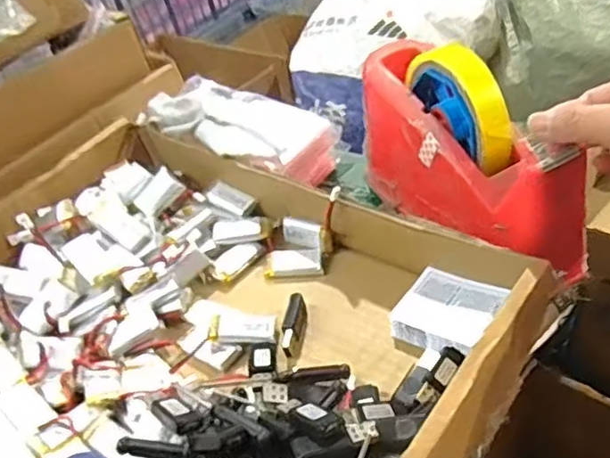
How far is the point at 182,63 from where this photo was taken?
4.850ft

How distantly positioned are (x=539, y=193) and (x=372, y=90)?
0.530ft

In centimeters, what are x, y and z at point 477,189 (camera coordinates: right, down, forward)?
(11.2, -2.5, 39.6)

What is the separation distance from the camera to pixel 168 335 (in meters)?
0.439

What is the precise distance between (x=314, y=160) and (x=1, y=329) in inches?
9.94

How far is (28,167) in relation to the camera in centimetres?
54.0

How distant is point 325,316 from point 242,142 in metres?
0.164

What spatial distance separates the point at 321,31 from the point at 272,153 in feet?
2.777

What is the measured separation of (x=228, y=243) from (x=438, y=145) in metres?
0.174

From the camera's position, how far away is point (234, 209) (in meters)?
0.509

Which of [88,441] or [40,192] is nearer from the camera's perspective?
[88,441]

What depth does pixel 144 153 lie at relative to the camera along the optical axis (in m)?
0.577

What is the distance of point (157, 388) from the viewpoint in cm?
38.9

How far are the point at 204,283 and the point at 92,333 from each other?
82 mm

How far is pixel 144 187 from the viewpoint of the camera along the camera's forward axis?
1.706 ft

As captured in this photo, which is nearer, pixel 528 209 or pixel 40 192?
pixel 528 209

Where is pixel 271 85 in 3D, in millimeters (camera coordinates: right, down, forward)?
(-53, -275, 1320)

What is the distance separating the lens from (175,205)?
52.8 cm

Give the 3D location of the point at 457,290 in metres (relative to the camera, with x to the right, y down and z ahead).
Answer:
(0.101, 0.040, 0.400)

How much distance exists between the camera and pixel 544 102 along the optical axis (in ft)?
4.071
